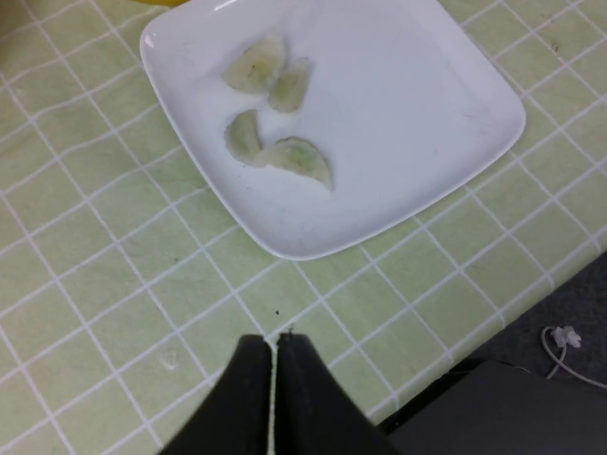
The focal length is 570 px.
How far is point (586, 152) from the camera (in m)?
0.447
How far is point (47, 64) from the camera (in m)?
0.455
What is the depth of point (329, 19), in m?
0.473
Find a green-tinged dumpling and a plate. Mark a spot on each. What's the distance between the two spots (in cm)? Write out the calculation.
Green-tinged dumpling: at (250, 74), depth ≈ 43.2 cm
Plate: at (410, 115), depth ≈ 44.7 cm
Gap in the image plane ≈ 12.8 cm
Depth gap = 44.7 − 43.2 = 1.5 cm
Total distance = √(gap in the image plane² + depth gap²) = √(12.8² + 1.5²) = 12.9 cm
